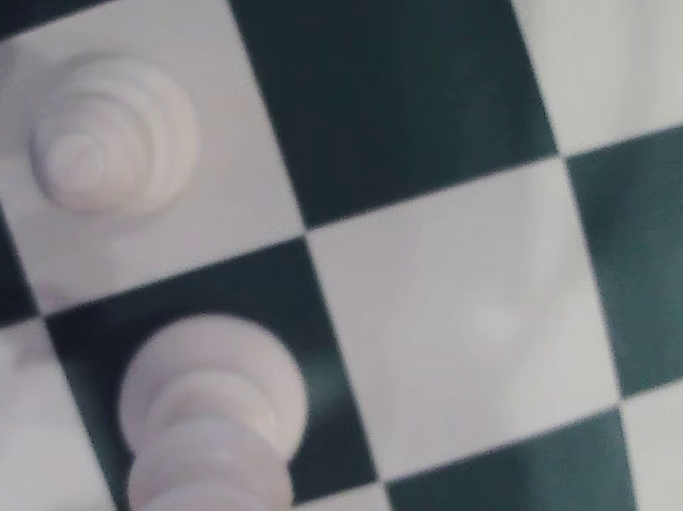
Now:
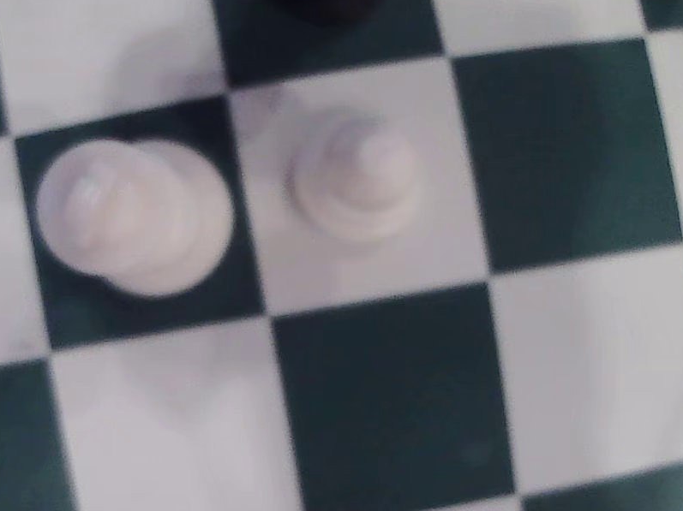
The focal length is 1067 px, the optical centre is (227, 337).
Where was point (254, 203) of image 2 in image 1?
[0, 187]
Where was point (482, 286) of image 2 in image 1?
[299, 243]
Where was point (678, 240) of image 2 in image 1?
[550, 152]
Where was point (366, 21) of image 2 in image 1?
out of view
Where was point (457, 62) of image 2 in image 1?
out of view
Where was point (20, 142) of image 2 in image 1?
out of view
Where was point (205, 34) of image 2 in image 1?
out of view
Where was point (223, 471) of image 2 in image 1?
[26, 500]
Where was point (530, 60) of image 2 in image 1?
out of view
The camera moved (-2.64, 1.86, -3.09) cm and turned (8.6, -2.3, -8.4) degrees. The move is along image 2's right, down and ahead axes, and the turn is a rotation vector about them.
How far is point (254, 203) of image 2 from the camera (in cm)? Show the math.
In image 1: (0, 187)
Lens distortion: too large to triangulate
Estimated depth: about 17.0 cm
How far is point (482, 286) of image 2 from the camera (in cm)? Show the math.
In image 1: (299, 243)
Lens distortion: too large to triangulate
Estimated depth: about 16.8 cm
